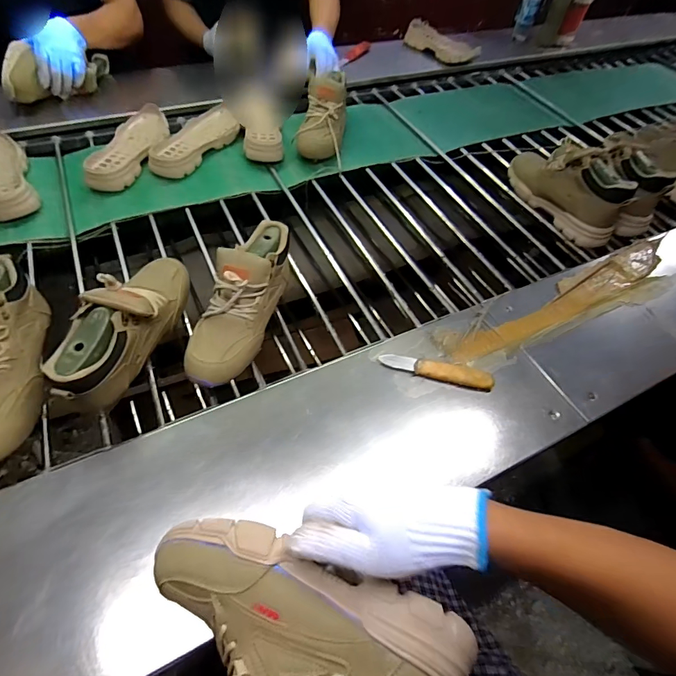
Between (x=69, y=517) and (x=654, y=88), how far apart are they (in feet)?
6.142

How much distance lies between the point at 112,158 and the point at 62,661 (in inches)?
32.98

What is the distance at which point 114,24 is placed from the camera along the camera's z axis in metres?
1.030

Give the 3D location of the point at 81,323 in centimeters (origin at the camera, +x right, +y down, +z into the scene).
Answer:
(-31.6, -1.8, 49.3)

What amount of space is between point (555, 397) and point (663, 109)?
1.216 meters

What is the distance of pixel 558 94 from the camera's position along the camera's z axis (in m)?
1.231

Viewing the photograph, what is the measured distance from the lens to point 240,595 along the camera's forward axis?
1.028 ft

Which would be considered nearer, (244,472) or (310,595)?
(310,595)

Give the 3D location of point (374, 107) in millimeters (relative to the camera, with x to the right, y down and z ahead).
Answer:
(101, -638, 1109)

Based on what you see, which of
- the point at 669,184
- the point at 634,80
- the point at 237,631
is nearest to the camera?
the point at 237,631

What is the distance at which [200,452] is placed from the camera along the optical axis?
19.08 inches

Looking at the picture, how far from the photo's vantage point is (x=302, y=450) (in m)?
0.500

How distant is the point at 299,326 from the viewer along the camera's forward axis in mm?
1037

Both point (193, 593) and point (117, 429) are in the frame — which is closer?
point (193, 593)

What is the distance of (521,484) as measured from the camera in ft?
3.754

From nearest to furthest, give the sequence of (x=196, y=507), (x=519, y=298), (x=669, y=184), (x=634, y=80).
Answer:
(x=196, y=507) → (x=519, y=298) → (x=669, y=184) → (x=634, y=80)

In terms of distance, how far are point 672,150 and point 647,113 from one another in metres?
0.407

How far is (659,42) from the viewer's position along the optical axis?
1.440 metres

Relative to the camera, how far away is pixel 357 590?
1.034 feet

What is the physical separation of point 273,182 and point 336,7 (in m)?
0.628

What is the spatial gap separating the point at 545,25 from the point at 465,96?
17.87 inches

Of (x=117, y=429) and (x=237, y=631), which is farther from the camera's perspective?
(x=117, y=429)

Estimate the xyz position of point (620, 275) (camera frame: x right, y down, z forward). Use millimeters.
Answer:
(500, -111, 709)
